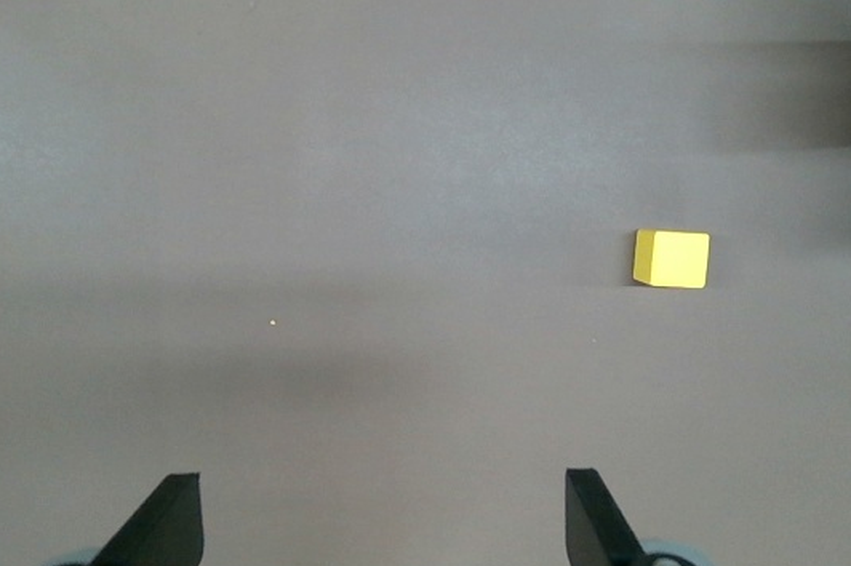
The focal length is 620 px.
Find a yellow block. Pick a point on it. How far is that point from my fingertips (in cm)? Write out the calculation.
Where the fingertips would meet: pixel (384, 482), depth ≈ 16.4 cm
Yellow block: pixel (671, 258), depth ≈ 55.1 cm
Ahead = object depth - fingertip depth = 55.1 - 16.4 = 38.7 cm
Right of the fingertips ≈ 23.0 cm
Down from the fingertips ≈ -5.8 cm
Total distance = √(ahead² + right² + down²) = √(38.7² + 23.0² + (-5.8)²) = 45.4 cm
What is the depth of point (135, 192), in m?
0.59
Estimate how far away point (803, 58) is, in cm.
58.0
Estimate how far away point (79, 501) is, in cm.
61.2
